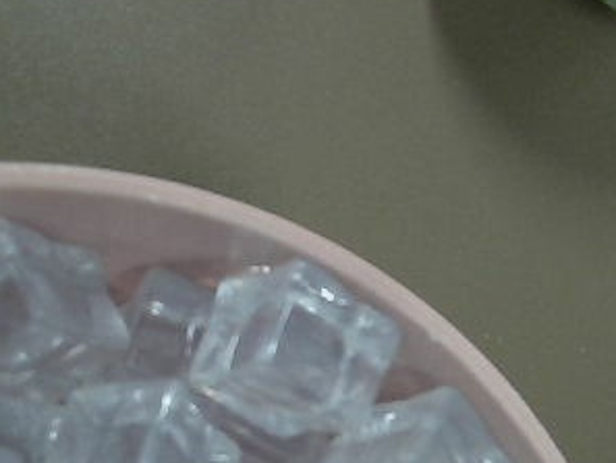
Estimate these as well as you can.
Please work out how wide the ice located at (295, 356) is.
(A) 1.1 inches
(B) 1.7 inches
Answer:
(A) 1.1 inches
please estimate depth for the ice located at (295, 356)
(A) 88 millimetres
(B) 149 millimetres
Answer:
(B) 149 millimetres
